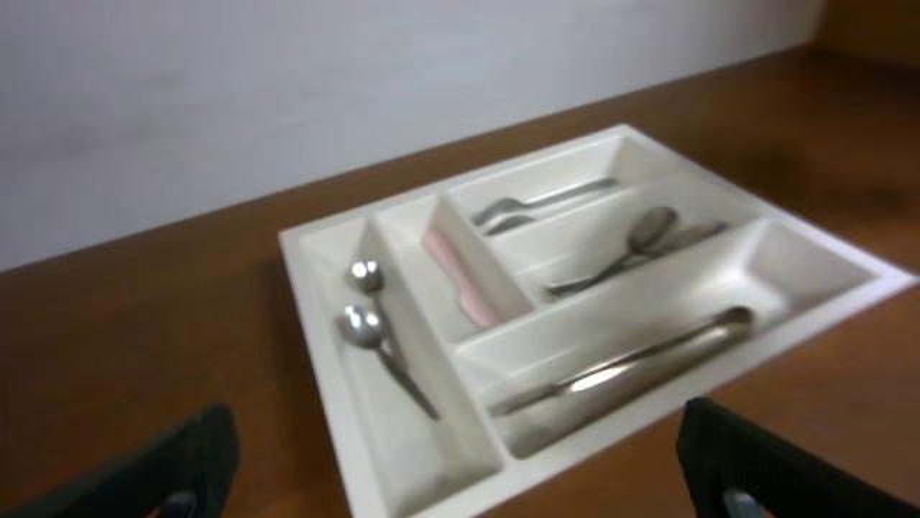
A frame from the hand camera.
Determine whether the spoon at x=360, y=321 is positioned to the right of the gripper in the frame. Format: JSON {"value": false}
How far does the camera sit from the spoon at x=360, y=321 (mm)? Format: JSON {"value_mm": 402}
Find the left/right offset of the tray at x=426, y=468 relative to the tips of the gripper. Report lengths in mm. Format: JSON Count right as positive. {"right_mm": -24}
image from the wrist: is it up or down to get on the tray at x=426, y=468
Format: JSON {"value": "down"}
Quick check: fingertips to the thin metal utensil at x=700, y=343, along the approach axis, how far (mm)? Format: JSON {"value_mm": 243}
How far to the left or right of where the gripper is pointing is the thin metal utensil at x=700, y=343 (mm)? Format: JSON Use signs: + is right. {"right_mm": 198}
remaining fingertip advance to the tray at x=426, y=468 (mm)? Format: JSON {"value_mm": 157}
